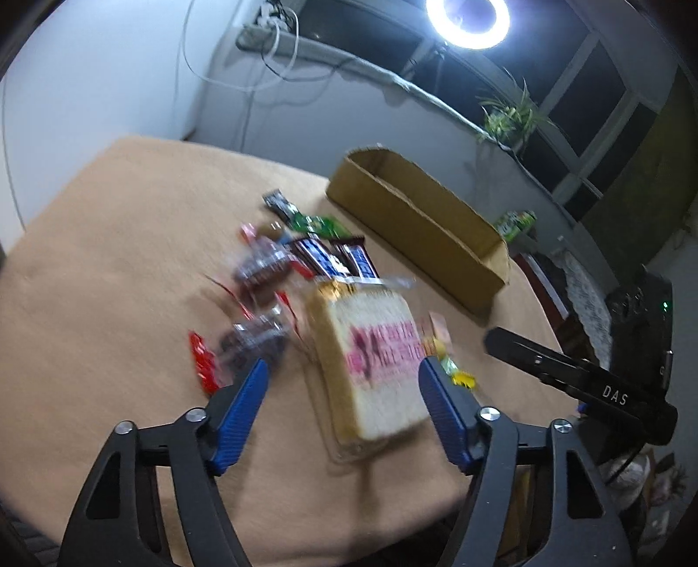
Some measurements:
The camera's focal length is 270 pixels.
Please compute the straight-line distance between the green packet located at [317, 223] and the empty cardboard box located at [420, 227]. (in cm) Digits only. 11.5
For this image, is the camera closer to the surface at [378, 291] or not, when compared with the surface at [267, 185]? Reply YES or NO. YES.
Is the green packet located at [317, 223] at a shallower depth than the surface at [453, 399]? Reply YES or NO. NO.
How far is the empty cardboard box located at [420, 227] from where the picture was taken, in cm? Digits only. 29.4
